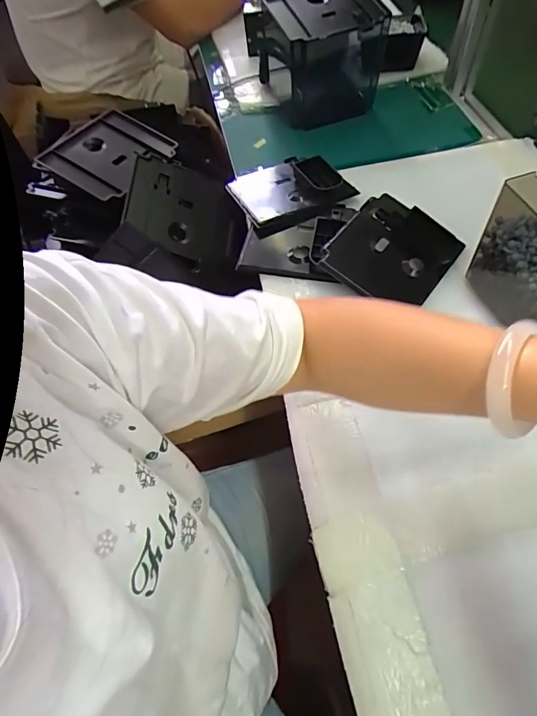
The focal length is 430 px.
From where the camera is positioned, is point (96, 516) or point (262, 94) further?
point (262, 94)

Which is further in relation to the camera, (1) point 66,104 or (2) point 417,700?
(1) point 66,104

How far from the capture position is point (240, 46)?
34.49 inches

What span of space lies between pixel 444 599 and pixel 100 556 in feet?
0.95

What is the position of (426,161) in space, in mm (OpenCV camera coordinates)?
(244, -304, 665)

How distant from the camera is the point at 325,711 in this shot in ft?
2.32

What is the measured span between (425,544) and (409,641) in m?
0.08

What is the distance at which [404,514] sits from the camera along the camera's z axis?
1.286 ft

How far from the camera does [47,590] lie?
19.6 cm

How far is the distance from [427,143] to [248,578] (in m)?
0.69

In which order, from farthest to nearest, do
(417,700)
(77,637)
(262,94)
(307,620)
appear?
(262,94) > (307,620) > (417,700) > (77,637)

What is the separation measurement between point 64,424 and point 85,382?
24mm

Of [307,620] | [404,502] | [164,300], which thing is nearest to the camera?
[164,300]

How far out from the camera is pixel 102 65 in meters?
1.07

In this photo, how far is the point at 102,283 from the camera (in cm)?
24.1

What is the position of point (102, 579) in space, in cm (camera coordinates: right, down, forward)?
(-8.1, 10.9, 21.2)

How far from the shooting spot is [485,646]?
33.7 cm

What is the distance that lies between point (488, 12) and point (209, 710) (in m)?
1.00

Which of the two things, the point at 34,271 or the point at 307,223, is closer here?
the point at 34,271

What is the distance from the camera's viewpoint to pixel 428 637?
0.34 m

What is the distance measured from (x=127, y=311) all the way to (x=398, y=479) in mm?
296

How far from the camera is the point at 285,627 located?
29.51 inches

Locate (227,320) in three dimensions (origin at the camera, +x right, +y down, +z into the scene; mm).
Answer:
(-27, -25, 285)
